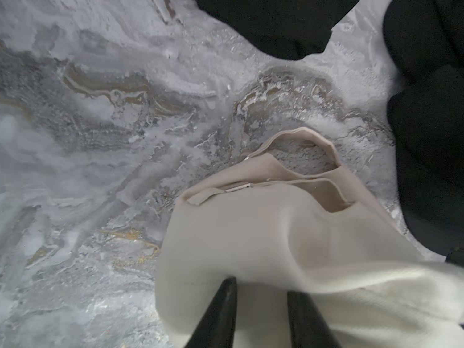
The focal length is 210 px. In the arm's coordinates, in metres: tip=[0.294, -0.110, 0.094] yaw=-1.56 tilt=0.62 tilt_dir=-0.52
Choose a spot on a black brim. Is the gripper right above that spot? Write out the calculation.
Black brim: pixel (449, 217)
Where the gripper would land: (263, 292)
Error right in the image ≈ 0.263 m
Error up in the image ≈ 0.010 m
Image right, in the arm's axes = (cos(yaw), sin(yaw)) = (cos(-1.56), sin(-1.56)) = (0.011, -1.000)
Image up, in the arm's axes = (-sin(yaw), cos(yaw)) = (1.000, 0.011)
Move = error right · image right + error up · image up = 0.263 · (0.011, -1.000) + 0.010 · (1.000, 0.011) = (0.013, -0.263) m
Goal = tip + move = (0.294, -0.110) + (0.013, -0.263) = (0.307, -0.373) m
Distance to move = √(0.013² + (-0.263)²) = 0.263 m
Lined up (within 0.02 m)? 0.263 ≥ 0.02, so no
